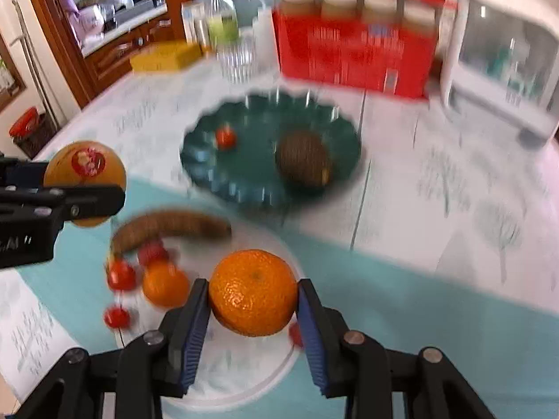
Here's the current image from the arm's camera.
Which vertical line of a 3x3 composition grid lies closer to the yellow box at x=165, y=56: left or right?
Answer: left
If a divider is placed between the brown banana and the brown kiwi, on which side of it in the image does the brown kiwi end up, left or right?
Answer: right
To centre the yellow box at x=165, y=56 by extending the frame, which side should I extend, right or left?
Answer: left
To centre the brown banana in view, should the wrist camera pan right or left?
Answer: left
